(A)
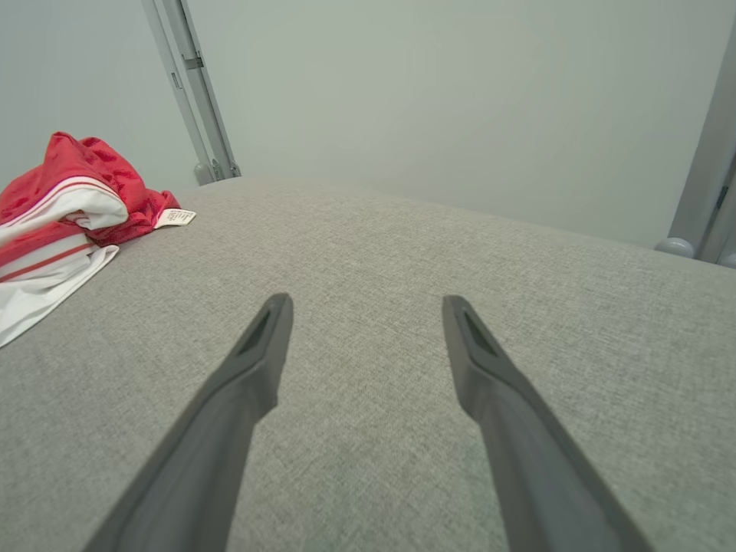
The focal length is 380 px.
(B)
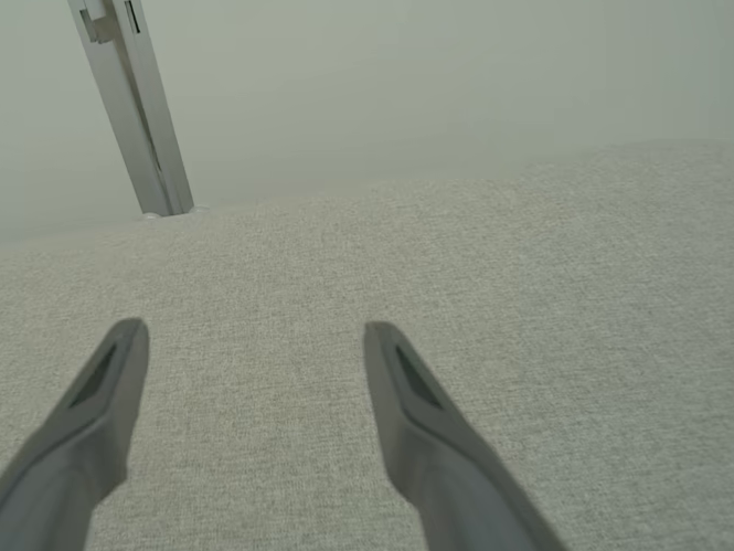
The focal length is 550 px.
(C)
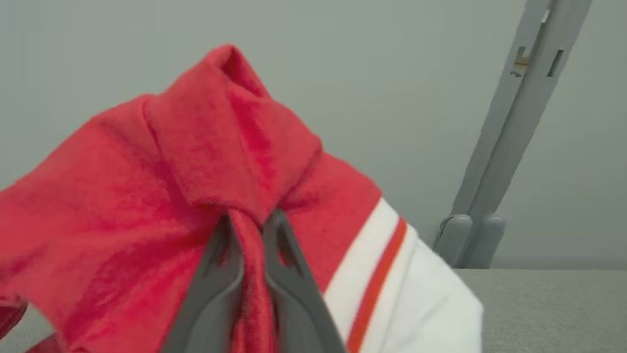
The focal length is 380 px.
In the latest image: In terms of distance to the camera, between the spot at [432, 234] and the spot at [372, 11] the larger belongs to the spot at [432, 234].
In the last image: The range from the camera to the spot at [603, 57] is 55 cm.
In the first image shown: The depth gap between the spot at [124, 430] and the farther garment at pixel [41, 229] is 11 cm.
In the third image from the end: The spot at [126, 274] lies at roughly 27 cm from the camera.
